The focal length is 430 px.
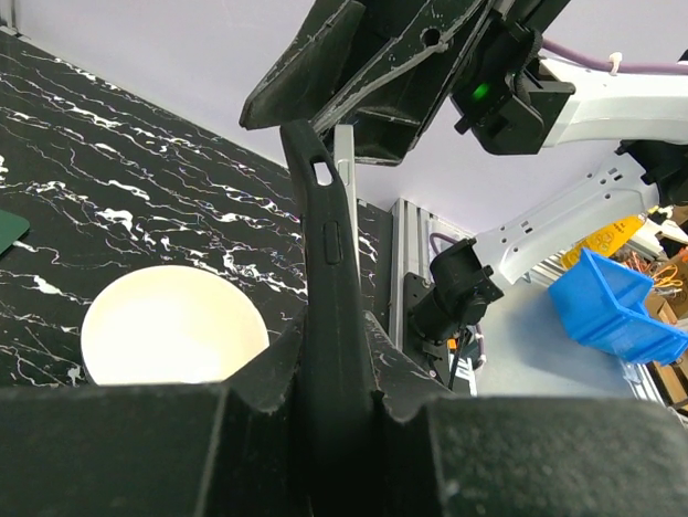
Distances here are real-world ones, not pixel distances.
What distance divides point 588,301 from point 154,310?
72.7cm

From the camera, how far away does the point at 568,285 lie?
83.0 cm

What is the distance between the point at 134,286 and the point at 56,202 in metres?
0.190

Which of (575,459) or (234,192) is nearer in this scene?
(575,459)

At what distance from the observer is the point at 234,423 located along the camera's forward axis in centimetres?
4.1

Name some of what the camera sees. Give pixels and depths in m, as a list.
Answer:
- phone case (328, 272): 0.097 m

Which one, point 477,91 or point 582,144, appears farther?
point 582,144

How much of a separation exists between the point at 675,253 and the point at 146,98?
3.968 m

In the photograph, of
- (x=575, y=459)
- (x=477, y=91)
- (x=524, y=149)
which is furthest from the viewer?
(x=524, y=149)

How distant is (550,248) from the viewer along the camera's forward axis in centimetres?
48.9

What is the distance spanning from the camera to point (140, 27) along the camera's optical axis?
0.688 meters

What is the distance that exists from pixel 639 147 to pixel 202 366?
500 millimetres

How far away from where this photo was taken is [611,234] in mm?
924

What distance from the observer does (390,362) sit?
0.095 m

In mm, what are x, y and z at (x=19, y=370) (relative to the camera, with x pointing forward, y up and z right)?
(362, -95, -276)

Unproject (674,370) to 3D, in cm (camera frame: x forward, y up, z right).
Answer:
(239.4, -63.6, 187.2)

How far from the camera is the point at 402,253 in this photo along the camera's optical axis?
0.731m

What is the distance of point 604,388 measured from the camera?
0.746 meters
